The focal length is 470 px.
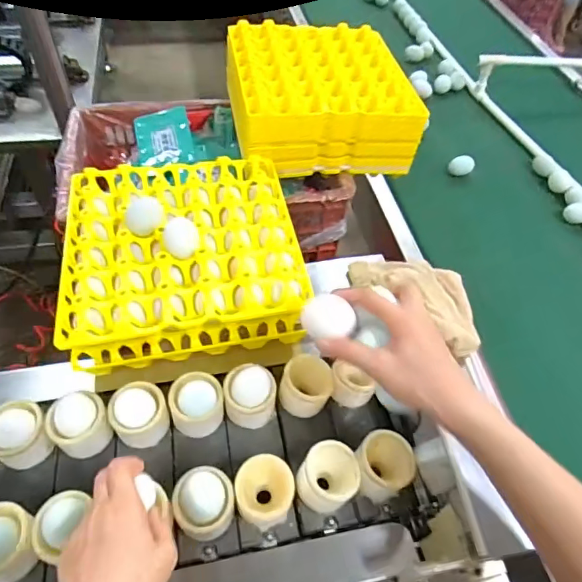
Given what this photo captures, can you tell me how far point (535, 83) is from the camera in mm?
1472

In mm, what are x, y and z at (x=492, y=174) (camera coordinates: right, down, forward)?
(460, -267, 1076)

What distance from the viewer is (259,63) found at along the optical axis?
2.610ft

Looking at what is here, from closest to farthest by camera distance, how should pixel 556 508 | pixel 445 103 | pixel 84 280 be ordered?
pixel 556 508 → pixel 84 280 → pixel 445 103

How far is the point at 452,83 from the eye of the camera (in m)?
1.278

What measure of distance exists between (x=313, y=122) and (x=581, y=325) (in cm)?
62.1

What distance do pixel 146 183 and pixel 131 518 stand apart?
460 millimetres

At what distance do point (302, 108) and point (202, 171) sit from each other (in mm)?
184

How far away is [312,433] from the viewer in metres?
0.564

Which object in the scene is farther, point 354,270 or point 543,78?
point 543,78

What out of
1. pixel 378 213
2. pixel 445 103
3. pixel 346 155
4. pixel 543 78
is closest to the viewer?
pixel 346 155

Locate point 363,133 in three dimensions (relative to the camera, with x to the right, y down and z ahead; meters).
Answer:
(0.116, -0.251, 0.753)

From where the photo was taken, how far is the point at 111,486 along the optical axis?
39.5 centimetres

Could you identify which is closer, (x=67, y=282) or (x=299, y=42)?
(x=67, y=282)

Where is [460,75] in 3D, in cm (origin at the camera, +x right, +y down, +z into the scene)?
(47.2, -60.0, 131.6)

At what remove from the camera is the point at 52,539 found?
43.1 cm

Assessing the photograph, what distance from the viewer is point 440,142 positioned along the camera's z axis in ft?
3.753

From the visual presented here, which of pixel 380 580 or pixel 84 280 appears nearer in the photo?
pixel 380 580

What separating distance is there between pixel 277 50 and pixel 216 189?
31.5 centimetres

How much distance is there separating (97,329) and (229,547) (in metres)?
0.276

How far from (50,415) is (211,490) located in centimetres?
19.2

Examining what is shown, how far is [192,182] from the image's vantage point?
2.253 feet

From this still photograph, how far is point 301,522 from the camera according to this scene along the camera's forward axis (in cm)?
50.3
